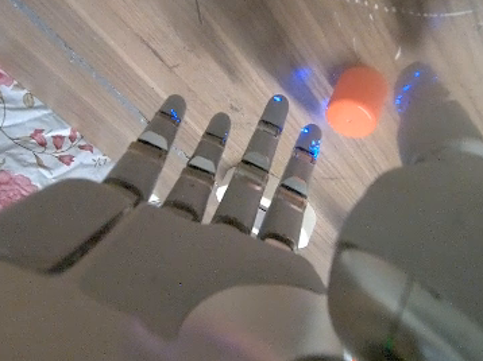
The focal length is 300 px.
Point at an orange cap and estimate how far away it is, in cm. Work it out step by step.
Location: (362, 89)
Edge pixels: (334, 92), (380, 110)
Size in the image = sqrt((380 - 334)^2 + (110 - 92)^2) = 49 px
Physical size: about 2.4 cm
Distance = focal length * physical size / size in the image = 300 * 2.4 / 49 = 14.7 cm
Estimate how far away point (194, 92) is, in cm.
25.4
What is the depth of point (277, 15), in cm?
15.9
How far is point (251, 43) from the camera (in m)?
0.18
